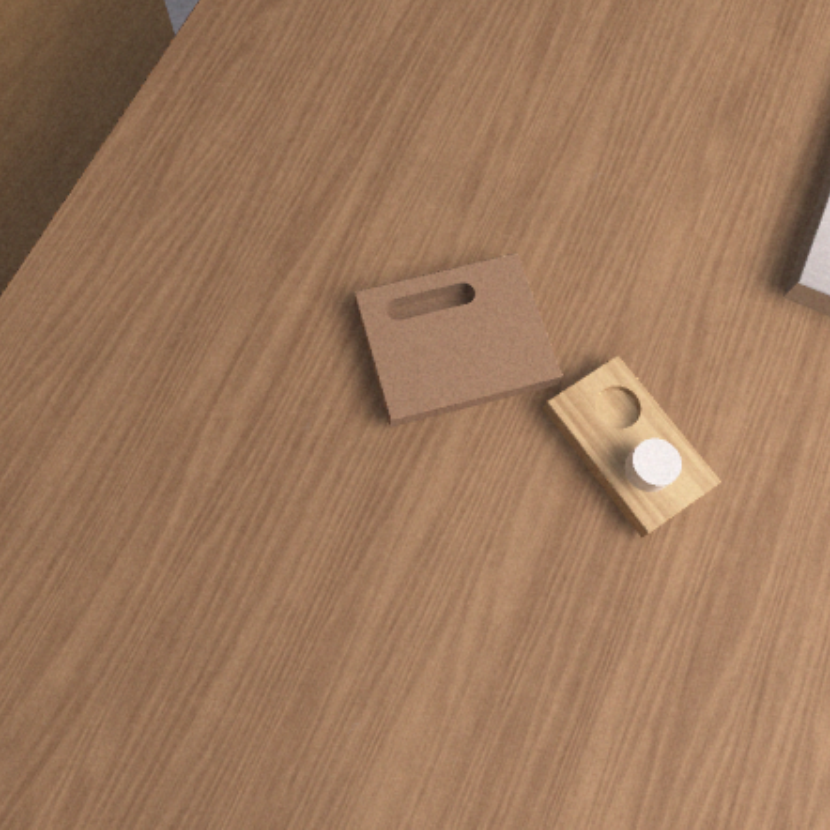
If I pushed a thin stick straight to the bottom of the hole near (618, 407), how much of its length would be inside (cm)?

0.5

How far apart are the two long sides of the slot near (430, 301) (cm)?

1.2

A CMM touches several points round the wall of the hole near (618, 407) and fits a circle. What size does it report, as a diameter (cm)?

2.1

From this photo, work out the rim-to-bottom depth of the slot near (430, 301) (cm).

1.0

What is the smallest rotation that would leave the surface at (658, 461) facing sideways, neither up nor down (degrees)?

90

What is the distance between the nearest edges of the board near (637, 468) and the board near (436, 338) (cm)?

0.6

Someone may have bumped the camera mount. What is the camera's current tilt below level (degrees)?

72

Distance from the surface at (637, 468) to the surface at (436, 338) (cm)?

10.8

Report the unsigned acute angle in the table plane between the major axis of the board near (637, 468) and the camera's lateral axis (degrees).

56

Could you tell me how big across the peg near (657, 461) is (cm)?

2.1

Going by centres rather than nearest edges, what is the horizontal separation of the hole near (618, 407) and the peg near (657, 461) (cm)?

3.1

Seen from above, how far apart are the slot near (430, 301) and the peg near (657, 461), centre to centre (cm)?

12.6

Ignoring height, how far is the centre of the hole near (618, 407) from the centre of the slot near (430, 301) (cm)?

10.0

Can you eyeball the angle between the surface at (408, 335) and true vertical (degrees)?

90

